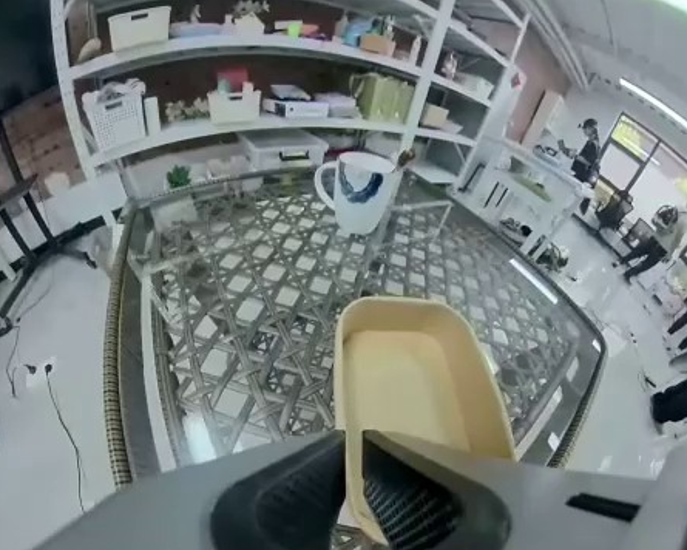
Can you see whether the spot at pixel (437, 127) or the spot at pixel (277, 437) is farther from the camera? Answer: The spot at pixel (437, 127)
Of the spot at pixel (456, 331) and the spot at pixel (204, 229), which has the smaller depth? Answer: The spot at pixel (456, 331)
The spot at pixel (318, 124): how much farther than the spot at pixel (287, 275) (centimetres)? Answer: 99.8 centimetres
